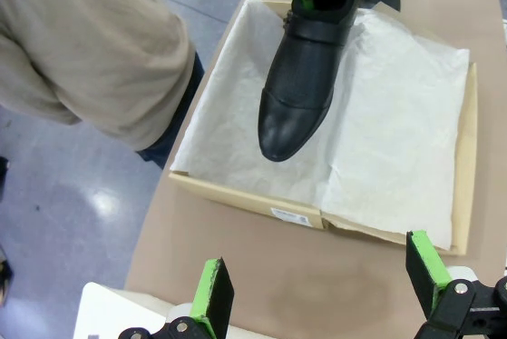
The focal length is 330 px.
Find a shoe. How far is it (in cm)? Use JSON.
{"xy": [297, 94], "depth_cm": 36.6}
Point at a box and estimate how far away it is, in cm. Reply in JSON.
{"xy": [293, 212], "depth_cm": 39.5}
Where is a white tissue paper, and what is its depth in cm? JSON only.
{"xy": [375, 168], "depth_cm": 41.6}
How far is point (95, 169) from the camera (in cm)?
175.5
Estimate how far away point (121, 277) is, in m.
1.50
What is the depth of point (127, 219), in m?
1.60
